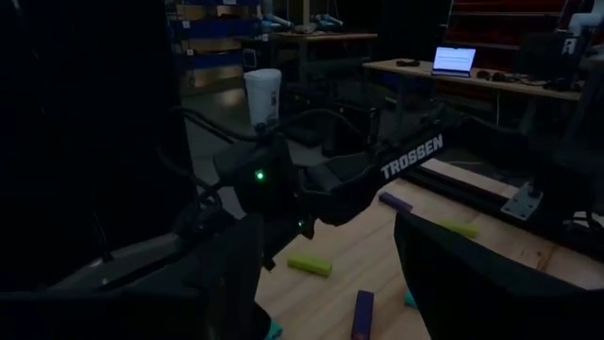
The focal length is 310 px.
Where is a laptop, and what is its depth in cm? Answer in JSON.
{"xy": [454, 59], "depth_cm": 259.6}
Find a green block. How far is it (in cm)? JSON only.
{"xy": [300, 261], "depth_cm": 53.2}
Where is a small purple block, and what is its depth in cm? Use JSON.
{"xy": [363, 308], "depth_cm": 44.3}
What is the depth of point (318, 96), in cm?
292.0
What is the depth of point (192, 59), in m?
5.12
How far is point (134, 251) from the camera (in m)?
1.75
